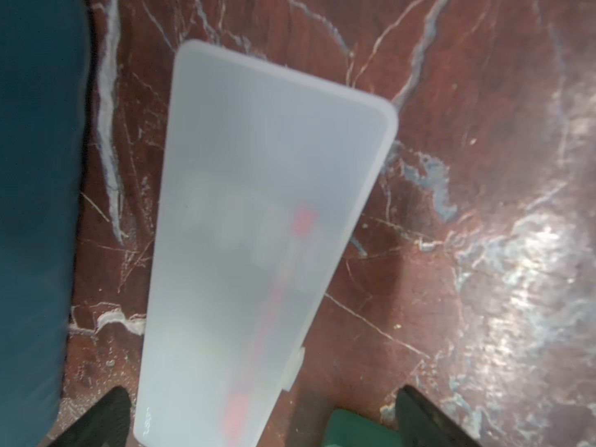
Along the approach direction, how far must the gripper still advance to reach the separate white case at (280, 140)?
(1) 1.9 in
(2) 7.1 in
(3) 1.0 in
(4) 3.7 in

1

